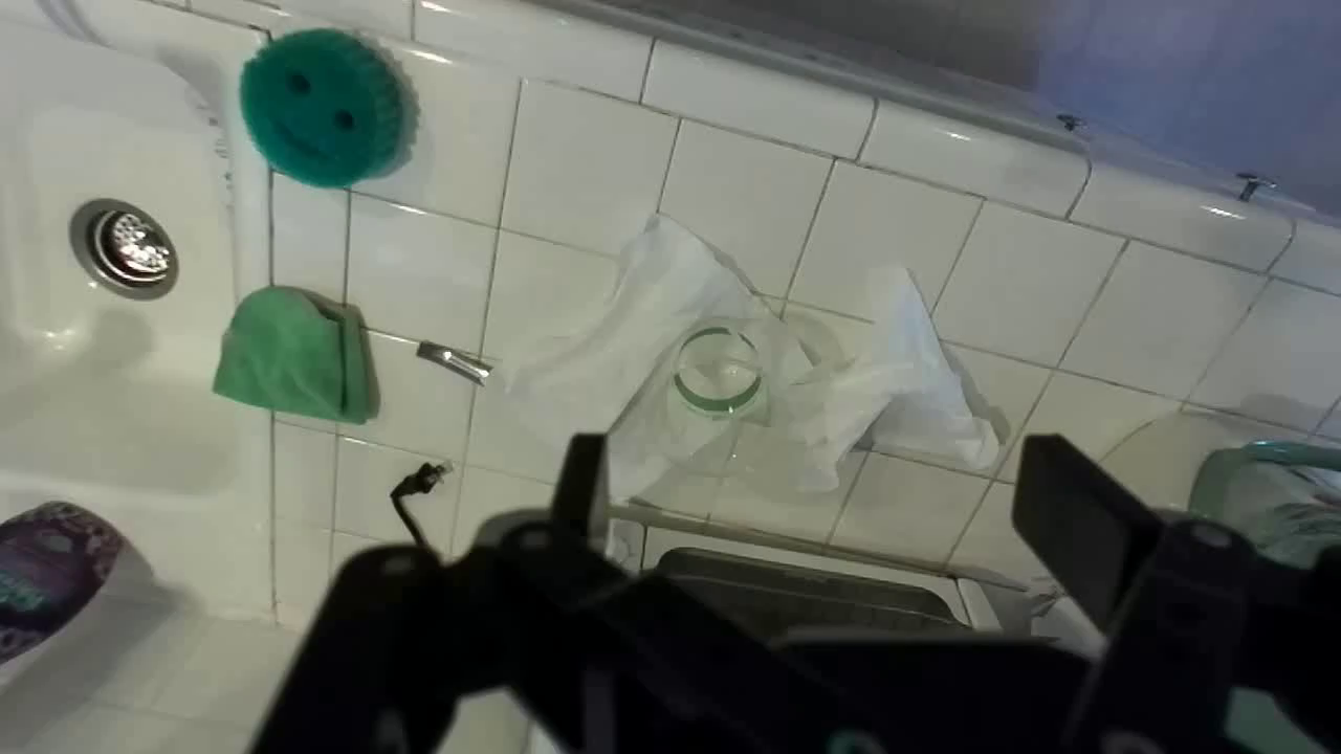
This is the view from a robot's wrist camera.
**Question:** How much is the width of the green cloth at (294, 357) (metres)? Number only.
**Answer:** 0.121

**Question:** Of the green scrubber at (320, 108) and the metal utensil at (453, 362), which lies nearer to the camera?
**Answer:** green scrubber

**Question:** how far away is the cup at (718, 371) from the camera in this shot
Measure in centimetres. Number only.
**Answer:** 61.8

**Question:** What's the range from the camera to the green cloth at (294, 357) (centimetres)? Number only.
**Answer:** 60.8

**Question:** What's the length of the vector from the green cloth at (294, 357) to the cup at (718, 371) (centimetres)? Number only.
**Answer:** 33.5

